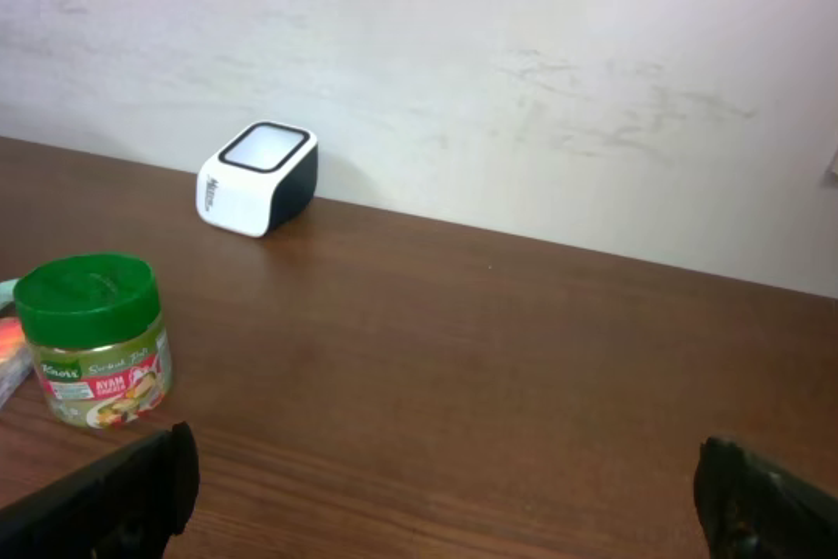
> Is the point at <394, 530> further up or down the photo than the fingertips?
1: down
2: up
1: down
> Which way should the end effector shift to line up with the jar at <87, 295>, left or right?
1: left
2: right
1: left
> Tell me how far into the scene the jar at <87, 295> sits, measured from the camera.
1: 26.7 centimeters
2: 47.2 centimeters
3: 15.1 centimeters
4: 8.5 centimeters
1: 26.7 centimeters
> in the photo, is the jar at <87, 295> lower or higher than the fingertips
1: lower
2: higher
2: higher
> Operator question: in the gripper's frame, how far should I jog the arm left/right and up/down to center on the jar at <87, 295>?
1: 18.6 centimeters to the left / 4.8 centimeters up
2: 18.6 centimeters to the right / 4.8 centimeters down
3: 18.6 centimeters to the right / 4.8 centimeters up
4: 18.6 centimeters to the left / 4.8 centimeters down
4: 18.6 centimeters to the left / 4.8 centimeters down
